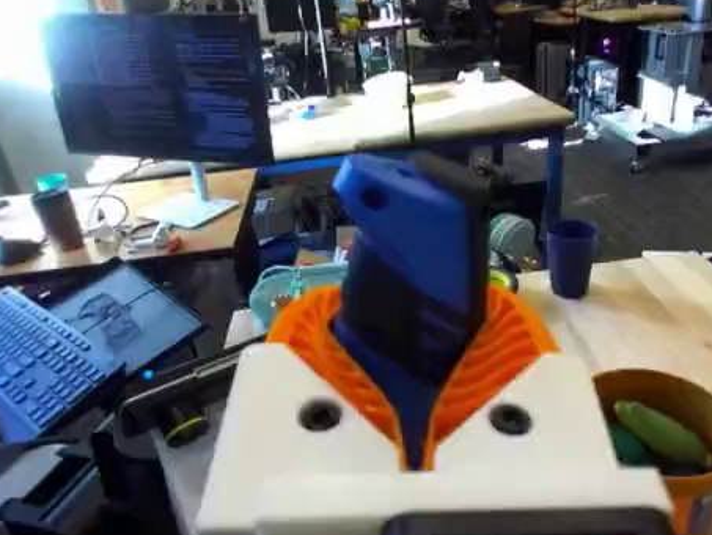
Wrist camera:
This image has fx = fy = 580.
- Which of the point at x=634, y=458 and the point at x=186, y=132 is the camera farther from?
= point at x=186, y=132
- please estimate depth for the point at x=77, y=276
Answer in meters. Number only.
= 1.54
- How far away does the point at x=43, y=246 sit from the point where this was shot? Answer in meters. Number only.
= 1.68
